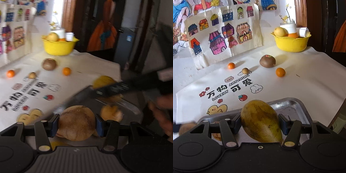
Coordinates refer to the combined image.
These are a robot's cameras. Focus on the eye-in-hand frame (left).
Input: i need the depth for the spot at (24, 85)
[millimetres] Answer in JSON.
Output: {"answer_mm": 341}
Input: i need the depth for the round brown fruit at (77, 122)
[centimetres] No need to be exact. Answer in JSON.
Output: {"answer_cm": 12}
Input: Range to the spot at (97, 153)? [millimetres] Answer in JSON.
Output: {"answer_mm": 54}
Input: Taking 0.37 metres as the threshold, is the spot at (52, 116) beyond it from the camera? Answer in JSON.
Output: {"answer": false}
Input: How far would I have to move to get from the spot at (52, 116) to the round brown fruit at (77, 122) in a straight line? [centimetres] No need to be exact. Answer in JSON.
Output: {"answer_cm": 15}
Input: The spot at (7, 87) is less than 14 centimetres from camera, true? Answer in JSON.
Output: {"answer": false}
